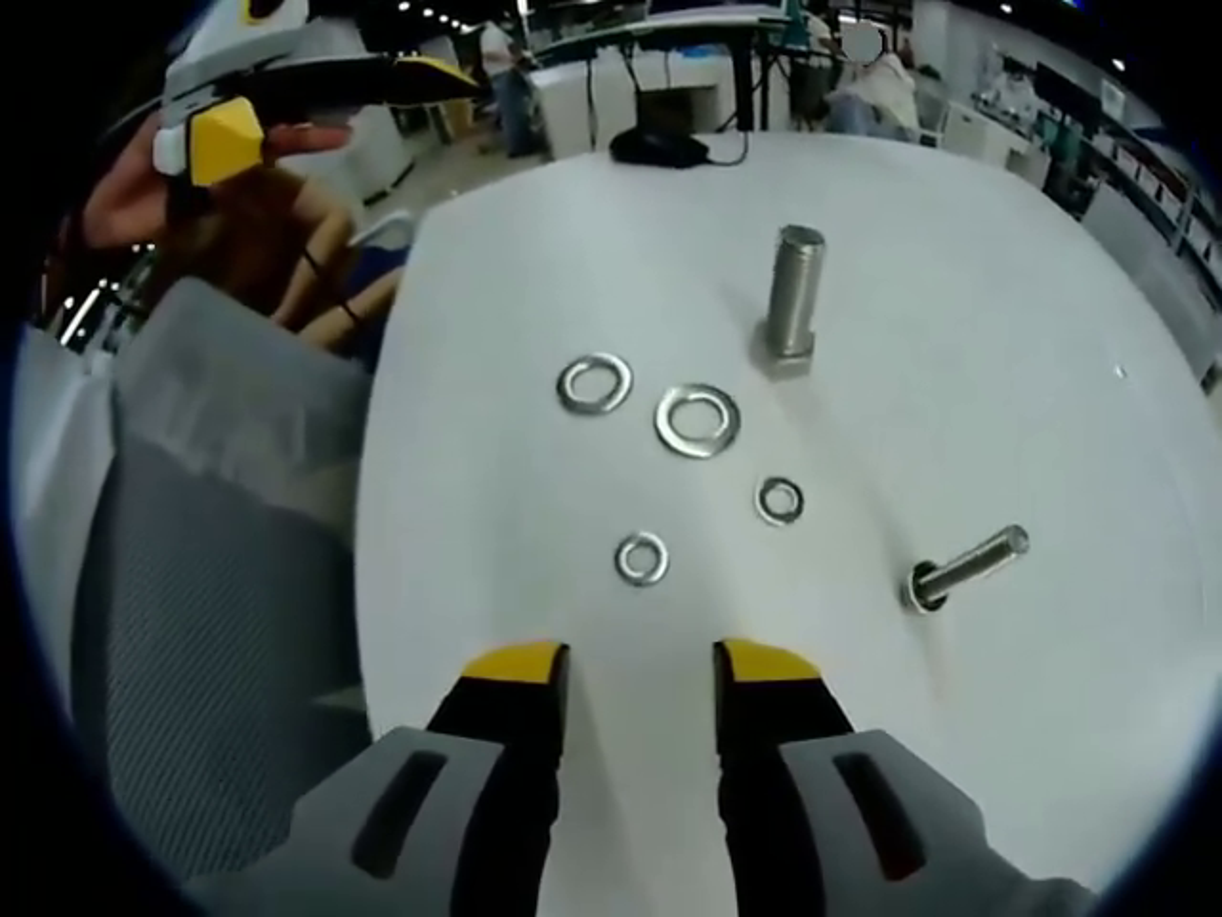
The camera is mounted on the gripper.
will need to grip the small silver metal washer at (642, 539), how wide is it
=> ~1.9 cm
